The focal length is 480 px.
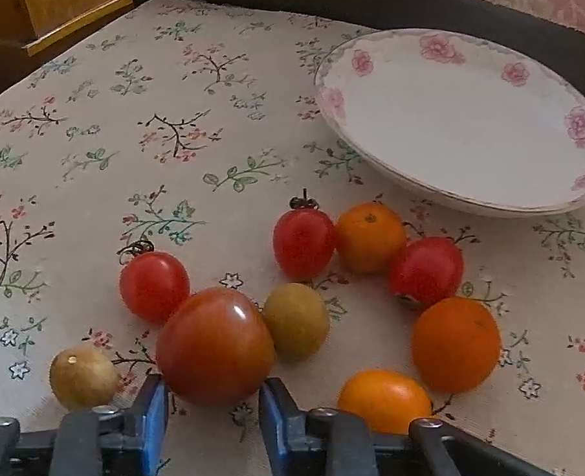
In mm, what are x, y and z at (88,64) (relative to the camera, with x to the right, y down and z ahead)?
(-159, -144, 347)

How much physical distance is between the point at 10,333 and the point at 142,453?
13.5 centimetres

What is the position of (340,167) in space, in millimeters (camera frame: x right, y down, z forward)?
(27, -39, 262)

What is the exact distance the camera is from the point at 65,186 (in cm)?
25.0

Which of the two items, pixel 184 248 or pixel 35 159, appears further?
pixel 35 159

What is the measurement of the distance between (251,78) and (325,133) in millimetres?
80

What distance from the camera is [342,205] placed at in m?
0.243

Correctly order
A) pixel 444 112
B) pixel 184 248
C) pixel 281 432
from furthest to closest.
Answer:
pixel 444 112 → pixel 184 248 → pixel 281 432

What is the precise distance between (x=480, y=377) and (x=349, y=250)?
0.250 feet

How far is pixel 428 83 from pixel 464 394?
0.210 metres

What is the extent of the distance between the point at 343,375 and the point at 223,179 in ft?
0.409

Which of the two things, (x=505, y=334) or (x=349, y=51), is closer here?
(x=505, y=334)

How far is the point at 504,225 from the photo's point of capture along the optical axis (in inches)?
9.23

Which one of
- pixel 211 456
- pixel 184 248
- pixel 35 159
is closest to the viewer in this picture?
pixel 211 456

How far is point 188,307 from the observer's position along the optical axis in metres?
0.137

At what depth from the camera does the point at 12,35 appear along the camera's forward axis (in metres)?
0.716

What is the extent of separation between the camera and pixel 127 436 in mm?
92

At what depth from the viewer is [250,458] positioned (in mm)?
157

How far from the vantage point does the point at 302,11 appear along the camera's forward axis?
39.9cm

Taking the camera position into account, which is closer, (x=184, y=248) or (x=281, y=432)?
(x=281, y=432)

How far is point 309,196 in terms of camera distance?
246 millimetres

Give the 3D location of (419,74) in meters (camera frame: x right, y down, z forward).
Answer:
(0.089, -0.111, 0.309)

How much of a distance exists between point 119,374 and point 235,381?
7.0cm
